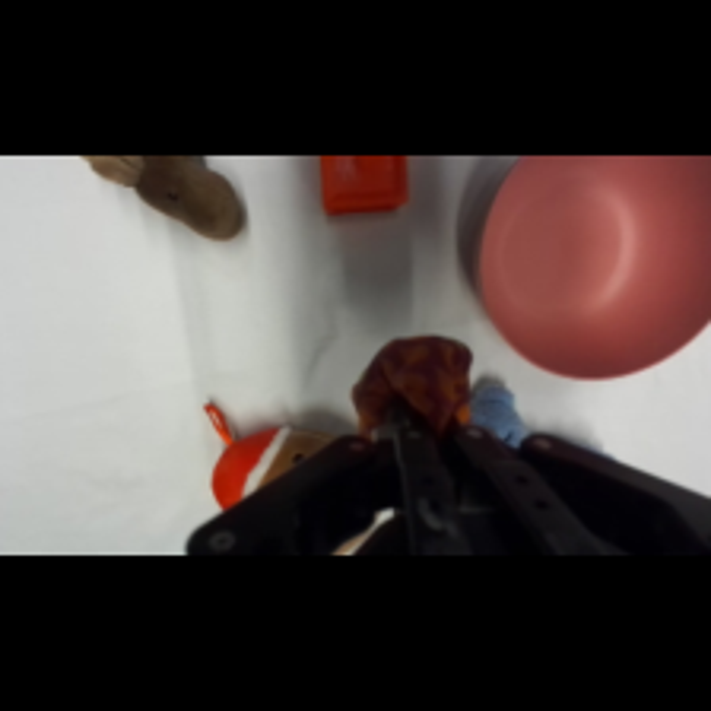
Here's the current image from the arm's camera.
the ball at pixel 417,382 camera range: 0.136 metres
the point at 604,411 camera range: 0.341 metres
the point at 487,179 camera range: 0.293 metres
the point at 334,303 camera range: 0.313 metres
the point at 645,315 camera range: 0.290 metres
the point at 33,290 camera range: 0.306 metres
